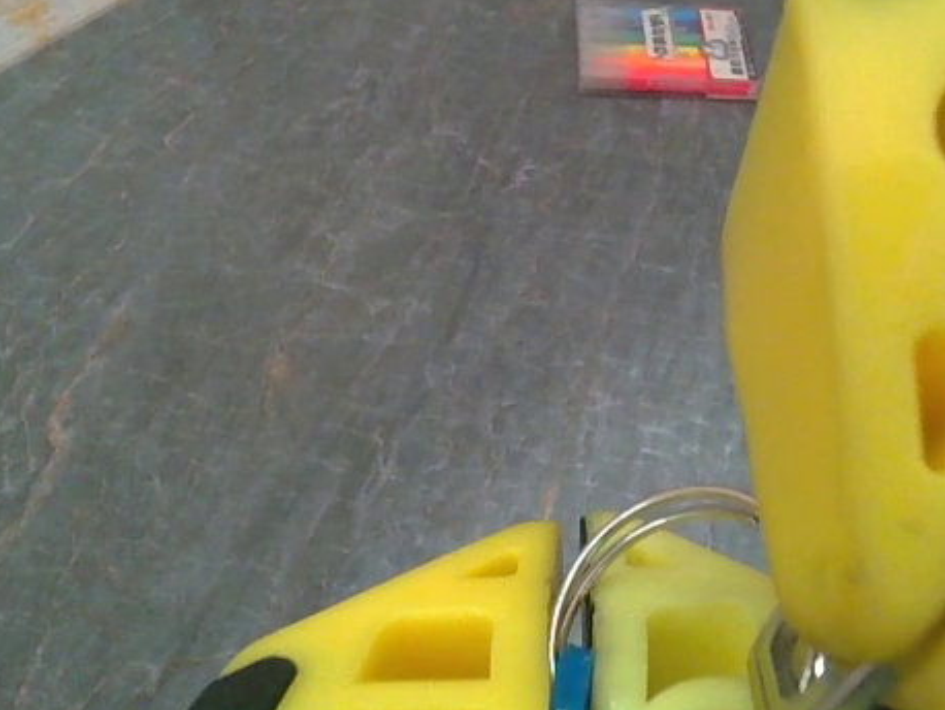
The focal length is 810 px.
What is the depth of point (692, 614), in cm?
7.0
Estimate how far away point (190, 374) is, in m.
0.45
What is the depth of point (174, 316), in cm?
46.8
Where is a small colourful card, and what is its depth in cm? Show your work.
Location: (640, 48)
Endpoints: (581, 45), (750, 52)
Apparent span = √((750 - 581)² + (52 - 45)²) = 169 px
Actual span ≈ 13.1 cm
Distance = focal length · actual span / apparent span = 810 · 13.1 / 169 = 62.8 cm
